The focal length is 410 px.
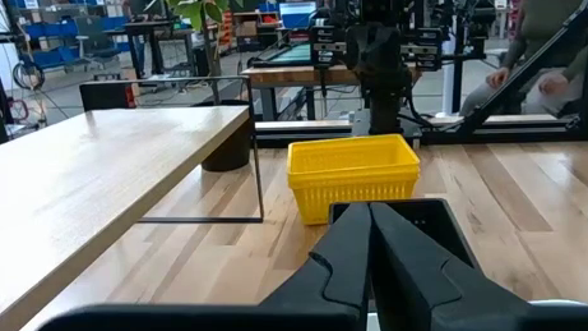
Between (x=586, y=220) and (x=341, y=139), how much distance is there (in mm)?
313

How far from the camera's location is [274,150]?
79.1cm

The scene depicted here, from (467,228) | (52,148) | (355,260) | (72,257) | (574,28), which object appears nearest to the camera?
(355,260)

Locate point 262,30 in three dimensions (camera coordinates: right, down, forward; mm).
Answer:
(-388, -1701, 5204)

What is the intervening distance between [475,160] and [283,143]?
34.7cm

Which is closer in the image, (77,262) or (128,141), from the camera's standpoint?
(77,262)

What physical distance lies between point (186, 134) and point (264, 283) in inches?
6.32

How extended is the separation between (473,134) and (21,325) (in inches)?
27.72

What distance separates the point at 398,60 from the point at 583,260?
37.8 centimetres

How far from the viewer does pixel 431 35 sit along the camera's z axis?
527 millimetres

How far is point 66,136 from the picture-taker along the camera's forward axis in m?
0.418

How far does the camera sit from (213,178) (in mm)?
686

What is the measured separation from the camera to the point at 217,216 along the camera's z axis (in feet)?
1.823

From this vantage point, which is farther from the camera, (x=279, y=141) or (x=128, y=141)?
(x=279, y=141)

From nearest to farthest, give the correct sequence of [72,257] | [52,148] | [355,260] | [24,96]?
[355,260], [72,257], [52,148], [24,96]

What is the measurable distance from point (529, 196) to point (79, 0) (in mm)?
4982

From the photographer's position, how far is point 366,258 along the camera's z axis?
0.241 ft

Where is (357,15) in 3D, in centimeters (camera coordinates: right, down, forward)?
(9.5, -22.2, 60.0)

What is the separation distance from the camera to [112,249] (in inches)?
19.82

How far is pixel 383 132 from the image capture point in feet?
2.462

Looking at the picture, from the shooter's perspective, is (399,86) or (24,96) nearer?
(399,86)

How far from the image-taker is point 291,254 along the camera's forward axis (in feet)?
1.484

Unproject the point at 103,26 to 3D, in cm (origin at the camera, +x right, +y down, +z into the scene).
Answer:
(-202.0, -149.4, 458.7)
